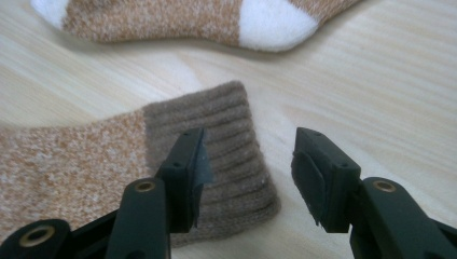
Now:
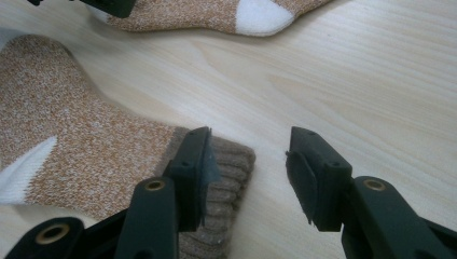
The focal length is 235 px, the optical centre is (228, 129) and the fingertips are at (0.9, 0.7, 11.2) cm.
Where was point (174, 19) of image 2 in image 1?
[154, 27]
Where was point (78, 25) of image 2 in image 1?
[27, 29]
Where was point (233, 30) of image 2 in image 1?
[236, 43]
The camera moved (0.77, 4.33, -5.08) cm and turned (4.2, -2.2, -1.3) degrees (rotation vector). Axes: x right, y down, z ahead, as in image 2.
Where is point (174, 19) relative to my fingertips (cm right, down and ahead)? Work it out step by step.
Match in image 1: (154, 27)
Lens distortion: small
With the camera's turn undone = (154, 27) rotated by (-4.2, 2.2, 1.3) degrees = (168, 46)
Disparity in y = 46 - 19 = 27 px
Pixels from centre = 46 - 129 = -83 px
Depth = (focal length · move down - pixels from centre · move ahead) / disparity = (235 · 4.33 - (-83) · (-5.08)) / 27 = (1017.55 - 421.64) / 27 = 595.91 / 27 = 22.1 cm
Right of the camera = (x - centre x) · depth / focal length = (174 - 228) · 22.1 / 235 = -5.1 cm
Down from the camera = (y - centre y) · depth / focal length = (19 - 129) · 22.1 / 235 = -10.3 cm
Offset = (right, down, depth) - fingertips = (-5.1, -10.3, 22.1) - (0.9, 0.7, 11.2) = (-6.0, -11.0, 10.9) cm
Between the fingers? no
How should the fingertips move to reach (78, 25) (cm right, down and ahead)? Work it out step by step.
Match in image 1: (27, 29)
Lens distortion: small
With the camera's turn undone = (27, 29) rotated by (-4.2, 2.2, 1.3) degrees = (49, 47)
Disparity in x = 49 - 78 = -29 px
Pixels from centre = 49 - 228 = -179 px
Depth = (focal length · move right - pixels from centre · move ahead) / disparity = (235 · 0.77 - (-179) · (-5.08)) / (-29) = (180.95 - 909.32) / (-29) = -728.37 / (-29) = 25.1 cm
Right of the camera ≈ -16.2 cm
Down from the camera ≈ -11.2 cm
Offset = (right, down, depth) - fingertips = (-16.2, -11.2, 25.1) - (0.9, 0.7, 11.2) = (-17.1, -11.9, 13.9) cm
Between the fingers? no
